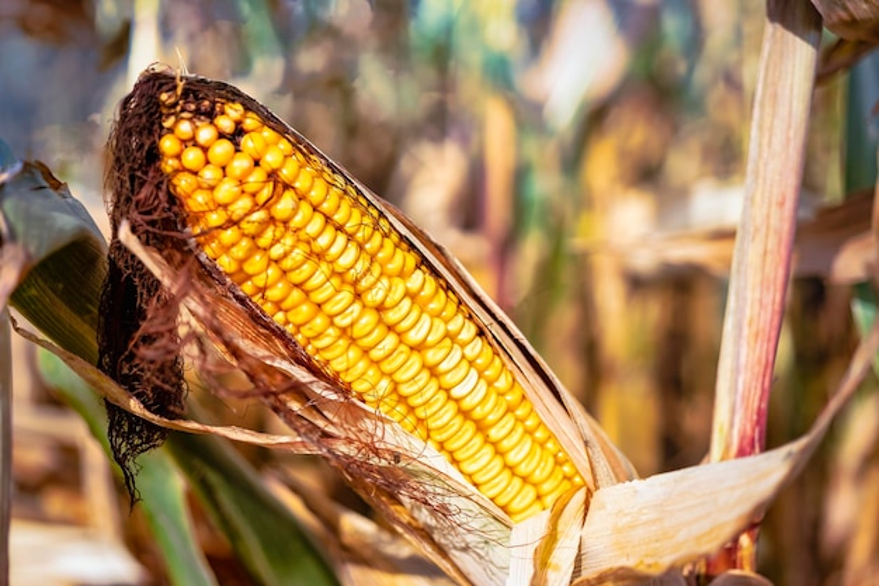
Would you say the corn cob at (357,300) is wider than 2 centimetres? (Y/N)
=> Y
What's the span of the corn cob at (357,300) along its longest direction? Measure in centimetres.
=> That's around 17.0 centimetres.
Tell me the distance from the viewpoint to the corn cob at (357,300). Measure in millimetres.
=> About 392 millimetres.
